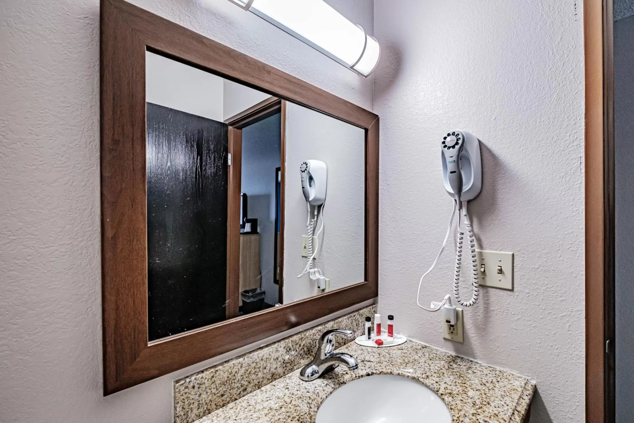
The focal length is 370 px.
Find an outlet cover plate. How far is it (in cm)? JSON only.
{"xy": [493, 268], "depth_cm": 111.5}
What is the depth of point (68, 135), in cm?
75.1
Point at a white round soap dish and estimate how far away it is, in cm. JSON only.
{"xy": [373, 344], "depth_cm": 126.6}
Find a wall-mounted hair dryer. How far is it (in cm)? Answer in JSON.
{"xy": [461, 193], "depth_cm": 112.5}
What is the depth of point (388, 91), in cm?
137.6
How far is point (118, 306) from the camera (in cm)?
78.1
